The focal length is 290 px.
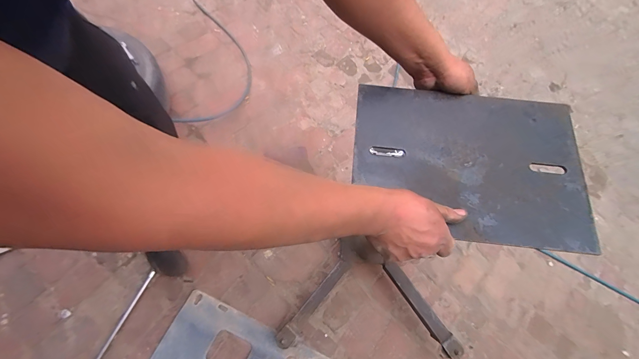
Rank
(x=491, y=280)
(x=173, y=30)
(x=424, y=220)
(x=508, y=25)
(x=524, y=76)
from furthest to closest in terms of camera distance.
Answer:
(x=508, y=25), (x=524, y=76), (x=173, y=30), (x=491, y=280), (x=424, y=220)

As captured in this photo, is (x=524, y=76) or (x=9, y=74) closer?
(x=9, y=74)

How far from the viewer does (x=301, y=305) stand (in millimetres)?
1126

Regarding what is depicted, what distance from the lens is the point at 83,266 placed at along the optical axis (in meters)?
1.03

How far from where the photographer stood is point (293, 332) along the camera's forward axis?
1002 millimetres

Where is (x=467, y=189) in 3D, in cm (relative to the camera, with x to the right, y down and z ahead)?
(22.6, 1.5, 44.3)

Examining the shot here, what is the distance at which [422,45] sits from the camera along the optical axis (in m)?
0.46

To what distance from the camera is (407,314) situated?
3.792ft

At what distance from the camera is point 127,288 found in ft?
3.38

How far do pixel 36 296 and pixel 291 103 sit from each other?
126.7 centimetres

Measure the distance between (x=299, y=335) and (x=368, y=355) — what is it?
0.933ft

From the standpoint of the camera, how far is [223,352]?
1000 mm

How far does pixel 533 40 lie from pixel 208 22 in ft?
7.36

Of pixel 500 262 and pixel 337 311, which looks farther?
pixel 500 262

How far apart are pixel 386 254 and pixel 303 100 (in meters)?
1.29

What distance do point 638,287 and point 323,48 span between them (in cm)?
196.4

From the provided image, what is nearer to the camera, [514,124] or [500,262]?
[514,124]

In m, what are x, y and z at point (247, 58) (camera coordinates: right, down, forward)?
(-0.399, -0.674, 1.605)

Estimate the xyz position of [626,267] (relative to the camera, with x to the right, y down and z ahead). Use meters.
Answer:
(1.412, 0.404, 1.330)

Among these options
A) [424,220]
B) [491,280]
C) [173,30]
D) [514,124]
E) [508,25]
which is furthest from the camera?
[508,25]

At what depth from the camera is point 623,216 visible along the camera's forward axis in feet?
4.70

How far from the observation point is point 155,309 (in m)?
1.02

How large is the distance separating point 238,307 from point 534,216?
995 mm
